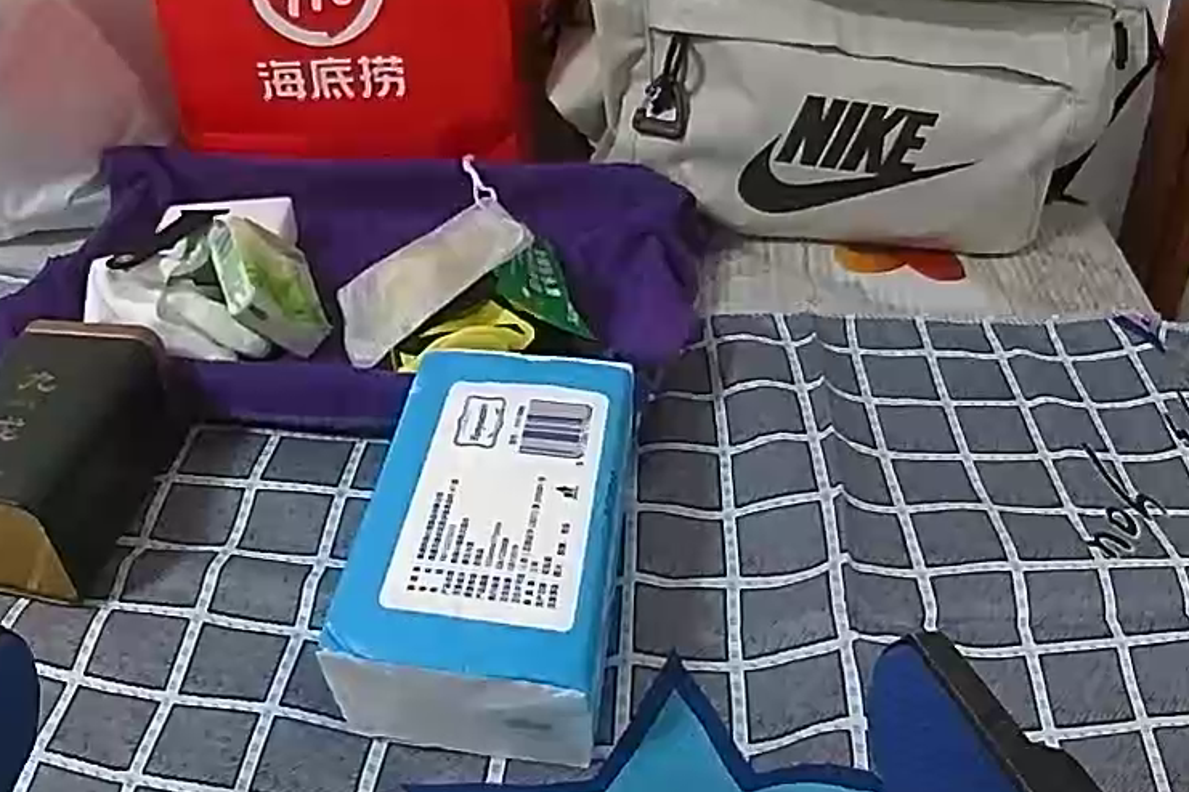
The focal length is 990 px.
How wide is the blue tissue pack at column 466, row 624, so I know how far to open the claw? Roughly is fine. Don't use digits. Nine centimetres
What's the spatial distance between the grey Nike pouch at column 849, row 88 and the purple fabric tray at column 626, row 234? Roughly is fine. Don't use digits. Sixteen centimetres
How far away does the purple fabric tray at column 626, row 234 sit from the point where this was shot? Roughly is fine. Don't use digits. Fifty-four centimetres
